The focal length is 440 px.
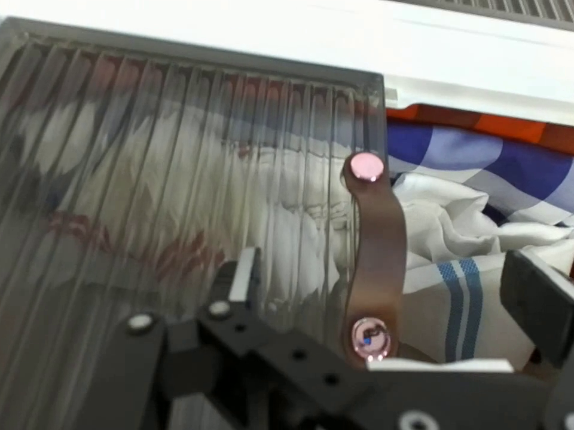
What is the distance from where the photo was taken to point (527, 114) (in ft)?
0.803

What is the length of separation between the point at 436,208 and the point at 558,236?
0.272 feet

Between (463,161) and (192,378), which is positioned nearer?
(192,378)

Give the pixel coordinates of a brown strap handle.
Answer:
(384,239)

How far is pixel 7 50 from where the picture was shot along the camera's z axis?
236 millimetres

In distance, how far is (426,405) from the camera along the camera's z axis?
77 millimetres

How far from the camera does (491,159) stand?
0.277m

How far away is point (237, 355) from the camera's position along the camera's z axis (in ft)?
0.329

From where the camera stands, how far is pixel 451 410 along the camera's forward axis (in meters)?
0.082

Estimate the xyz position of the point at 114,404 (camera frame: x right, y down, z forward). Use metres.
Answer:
(-0.033, 0.036, 0.084)

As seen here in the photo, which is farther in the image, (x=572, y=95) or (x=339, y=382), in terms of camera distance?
(x=572, y=95)

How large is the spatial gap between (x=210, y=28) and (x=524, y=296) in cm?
20.5

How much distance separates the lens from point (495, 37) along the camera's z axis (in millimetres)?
259

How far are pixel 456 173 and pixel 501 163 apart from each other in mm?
28

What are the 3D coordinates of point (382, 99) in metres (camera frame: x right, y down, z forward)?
(0.053, -0.064, 0.242)

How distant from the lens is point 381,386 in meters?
0.082

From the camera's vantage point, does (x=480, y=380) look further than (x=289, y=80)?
No

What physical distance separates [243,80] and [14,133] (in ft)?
0.388
